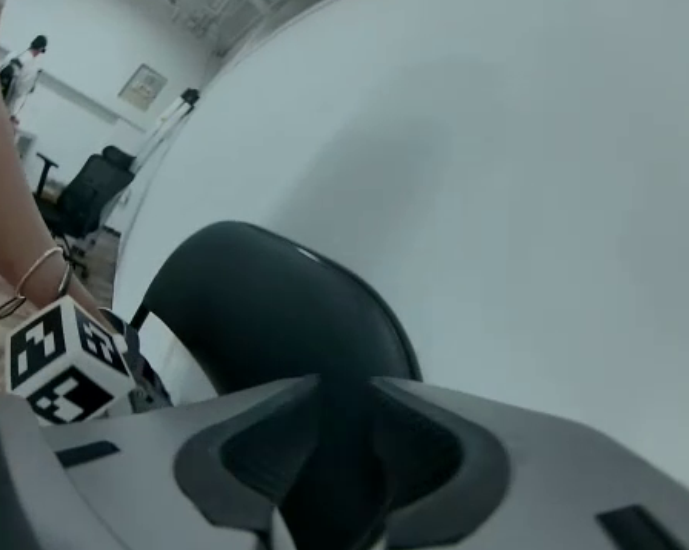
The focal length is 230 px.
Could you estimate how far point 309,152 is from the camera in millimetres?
327

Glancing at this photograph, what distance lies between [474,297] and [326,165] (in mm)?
246

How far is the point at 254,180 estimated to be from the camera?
0.396 m

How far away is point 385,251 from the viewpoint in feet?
0.711

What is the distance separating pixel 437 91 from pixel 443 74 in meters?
0.038

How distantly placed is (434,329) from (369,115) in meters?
0.288

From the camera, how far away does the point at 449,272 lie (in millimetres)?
180

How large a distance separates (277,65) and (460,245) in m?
0.886

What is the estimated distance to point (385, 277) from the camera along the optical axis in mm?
209

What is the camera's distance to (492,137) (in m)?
0.184

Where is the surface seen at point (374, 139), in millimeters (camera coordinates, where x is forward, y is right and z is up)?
(263, 39, 171)

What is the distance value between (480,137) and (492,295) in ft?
0.516

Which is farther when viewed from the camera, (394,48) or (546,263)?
(394,48)

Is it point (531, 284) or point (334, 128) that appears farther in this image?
point (334, 128)

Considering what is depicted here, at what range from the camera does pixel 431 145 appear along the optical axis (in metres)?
0.219

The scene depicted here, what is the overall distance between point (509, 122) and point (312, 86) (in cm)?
41.0

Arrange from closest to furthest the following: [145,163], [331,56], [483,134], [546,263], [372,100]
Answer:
[546,263] < [483,134] < [372,100] < [331,56] < [145,163]

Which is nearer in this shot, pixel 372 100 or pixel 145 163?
pixel 372 100

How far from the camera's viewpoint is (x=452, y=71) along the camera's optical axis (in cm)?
22.7

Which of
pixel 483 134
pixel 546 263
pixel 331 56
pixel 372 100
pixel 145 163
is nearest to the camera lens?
pixel 546 263

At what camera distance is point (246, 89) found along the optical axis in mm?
696

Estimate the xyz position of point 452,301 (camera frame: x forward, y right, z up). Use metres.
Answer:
(0.174, 0.085, -0.022)

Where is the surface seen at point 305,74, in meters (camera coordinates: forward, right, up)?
(0.451, -0.095, 0.492)
